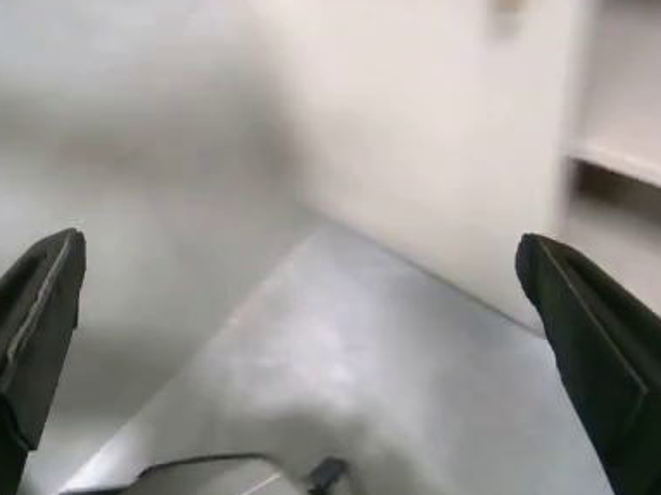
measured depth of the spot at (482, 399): 81 cm
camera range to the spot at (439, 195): 62 cm
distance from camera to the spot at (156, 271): 79 cm
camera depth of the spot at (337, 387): 89 cm
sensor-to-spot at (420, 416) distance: 82 cm
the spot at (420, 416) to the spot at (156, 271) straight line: 43 cm
